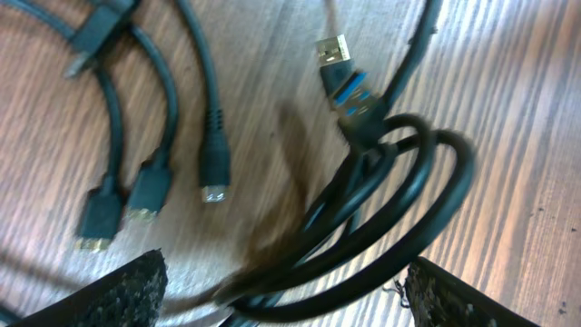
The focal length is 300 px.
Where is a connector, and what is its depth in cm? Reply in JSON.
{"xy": [146, 203], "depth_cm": 13.4}
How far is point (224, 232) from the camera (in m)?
0.152
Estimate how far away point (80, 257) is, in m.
0.135
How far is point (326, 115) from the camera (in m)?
0.165
